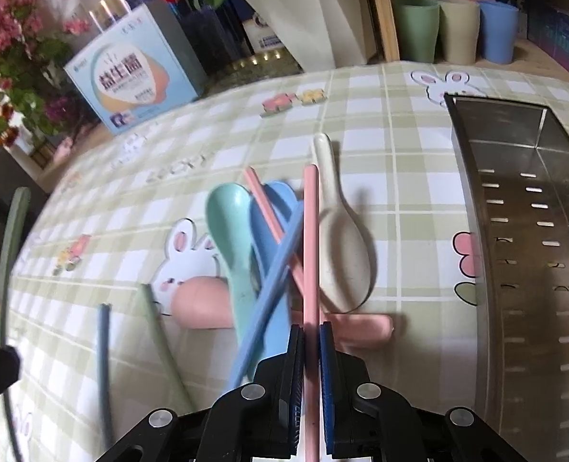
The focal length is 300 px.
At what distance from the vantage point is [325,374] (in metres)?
0.082

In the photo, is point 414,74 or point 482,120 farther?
point 414,74

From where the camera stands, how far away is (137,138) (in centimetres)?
44.2

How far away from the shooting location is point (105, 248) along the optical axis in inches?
10.90

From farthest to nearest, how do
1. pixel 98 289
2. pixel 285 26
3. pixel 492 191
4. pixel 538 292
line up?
1. pixel 285 26
2. pixel 98 289
3. pixel 492 191
4. pixel 538 292

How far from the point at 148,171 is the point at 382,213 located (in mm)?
290

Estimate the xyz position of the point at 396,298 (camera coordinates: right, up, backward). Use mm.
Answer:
(60, -36, -149)

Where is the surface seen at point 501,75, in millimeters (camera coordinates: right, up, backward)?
(262, 208, -259)

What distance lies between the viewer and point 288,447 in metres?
0.058

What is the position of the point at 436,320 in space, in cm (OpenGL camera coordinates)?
(7.8, -4.5, -13.4)

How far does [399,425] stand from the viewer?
5.7 cm

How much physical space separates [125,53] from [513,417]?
701 mm

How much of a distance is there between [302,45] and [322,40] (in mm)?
32

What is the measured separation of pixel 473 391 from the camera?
0.105 m

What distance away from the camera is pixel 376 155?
0.729ft

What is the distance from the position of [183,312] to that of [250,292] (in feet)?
0.175

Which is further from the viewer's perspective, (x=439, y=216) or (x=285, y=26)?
(x=285, y=26)

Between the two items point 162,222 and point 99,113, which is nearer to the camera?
point 162,222

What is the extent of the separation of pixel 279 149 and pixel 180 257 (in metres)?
0.129

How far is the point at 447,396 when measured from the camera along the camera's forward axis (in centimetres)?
10.8

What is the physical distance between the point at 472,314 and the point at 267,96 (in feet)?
1.105

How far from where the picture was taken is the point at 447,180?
186 millimetres

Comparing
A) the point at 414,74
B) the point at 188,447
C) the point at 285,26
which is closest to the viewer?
the point at 188,447
